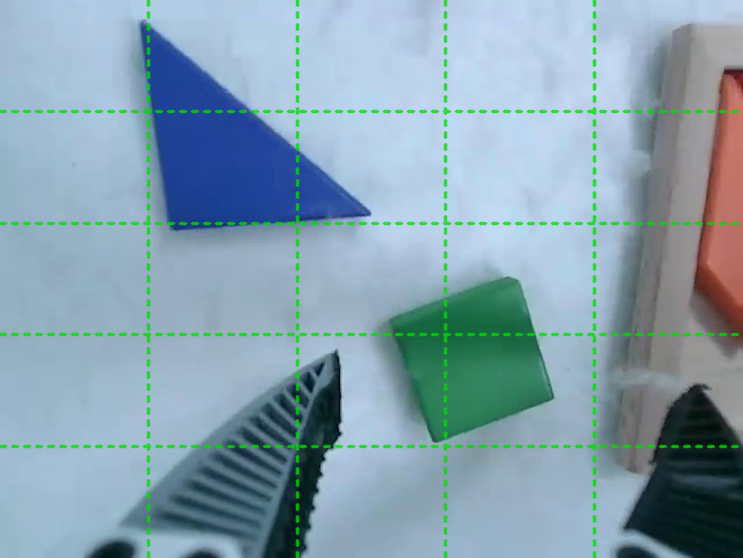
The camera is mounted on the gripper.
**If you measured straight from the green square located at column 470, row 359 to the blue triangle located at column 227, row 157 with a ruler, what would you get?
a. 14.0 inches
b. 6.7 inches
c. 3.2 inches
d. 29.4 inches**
c

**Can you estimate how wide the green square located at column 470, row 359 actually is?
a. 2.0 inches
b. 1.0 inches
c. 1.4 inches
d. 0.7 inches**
c

